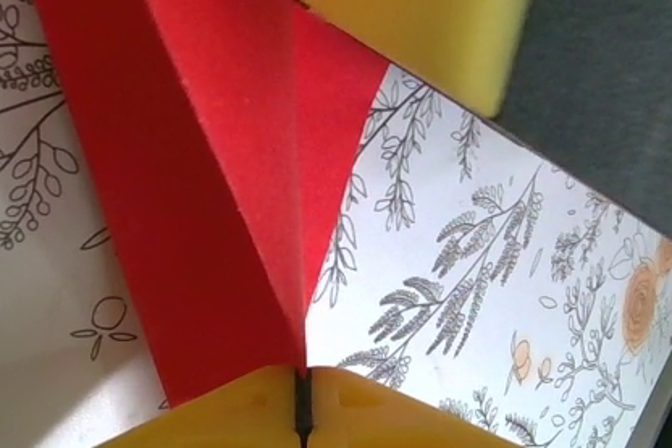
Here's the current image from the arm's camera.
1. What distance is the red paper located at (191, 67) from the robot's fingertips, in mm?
approximately 51mm
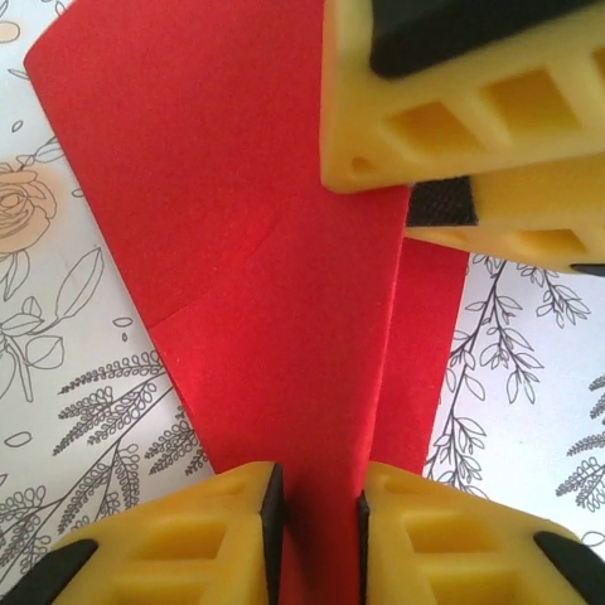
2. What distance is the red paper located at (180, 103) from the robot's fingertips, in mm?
approximately 101mm
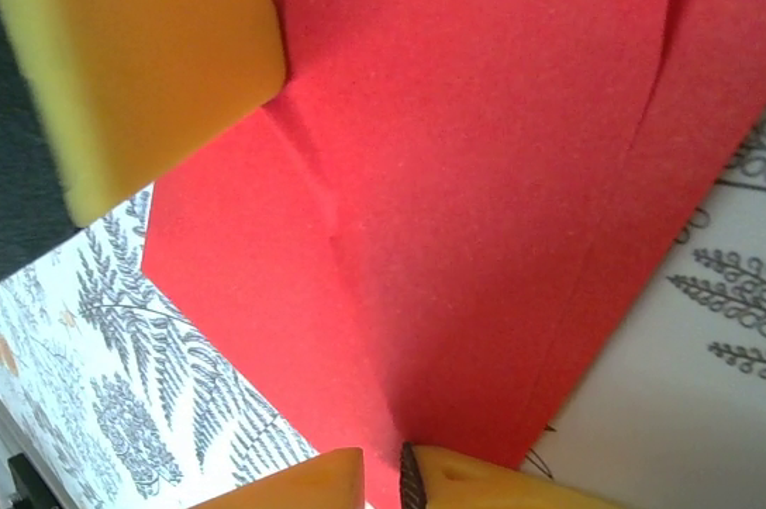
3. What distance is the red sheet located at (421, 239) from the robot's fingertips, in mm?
approximately 42mm
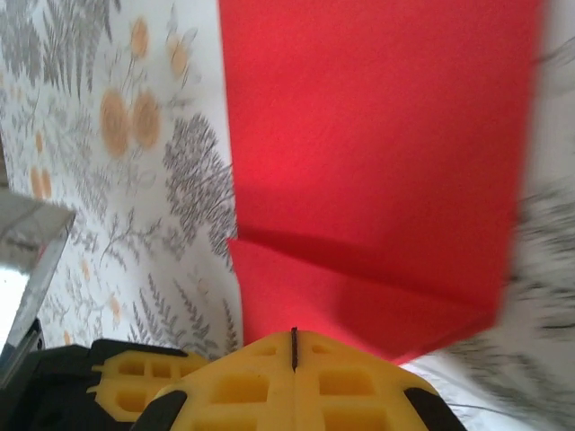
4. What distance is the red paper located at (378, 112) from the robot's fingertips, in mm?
approximately 67mm
